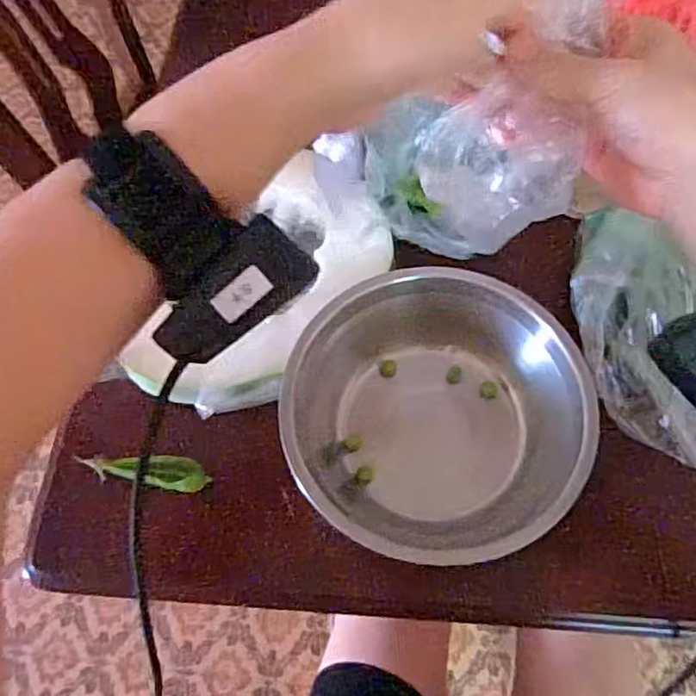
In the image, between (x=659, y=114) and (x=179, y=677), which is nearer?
(x=659, y=114)

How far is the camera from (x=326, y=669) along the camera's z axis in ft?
1.95

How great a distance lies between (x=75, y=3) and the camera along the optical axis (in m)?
0.83

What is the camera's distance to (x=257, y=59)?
0.796 feet

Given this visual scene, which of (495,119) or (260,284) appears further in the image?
(495,119)

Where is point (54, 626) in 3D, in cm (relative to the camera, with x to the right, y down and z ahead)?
(-52.4, 49.7, 110.9)

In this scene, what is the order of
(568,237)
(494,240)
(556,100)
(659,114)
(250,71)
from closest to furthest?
(250,71) → (659,114) → (556,100) → (494,240) → (568,237)

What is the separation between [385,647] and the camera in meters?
0.59

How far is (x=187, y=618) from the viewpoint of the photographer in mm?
1081

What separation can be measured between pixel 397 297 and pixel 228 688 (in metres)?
0.88

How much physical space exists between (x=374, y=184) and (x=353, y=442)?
7.36 inches

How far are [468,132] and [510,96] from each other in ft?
0.09

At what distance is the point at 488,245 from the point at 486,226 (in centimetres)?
1.1

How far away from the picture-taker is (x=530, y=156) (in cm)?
33.0

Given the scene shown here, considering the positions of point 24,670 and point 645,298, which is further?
point 24,670

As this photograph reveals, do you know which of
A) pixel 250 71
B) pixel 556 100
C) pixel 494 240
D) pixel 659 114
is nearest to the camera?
pixel 250 71

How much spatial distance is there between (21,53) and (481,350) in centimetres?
69.0

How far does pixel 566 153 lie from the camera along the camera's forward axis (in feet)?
1.05

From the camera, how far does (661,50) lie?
0.29 m

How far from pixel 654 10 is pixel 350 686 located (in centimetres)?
62.0

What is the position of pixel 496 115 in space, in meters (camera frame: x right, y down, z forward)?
(0.078, -0.123, 0.328)

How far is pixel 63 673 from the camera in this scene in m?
1.06

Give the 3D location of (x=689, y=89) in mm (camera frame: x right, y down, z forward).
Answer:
(154, -116, 279)
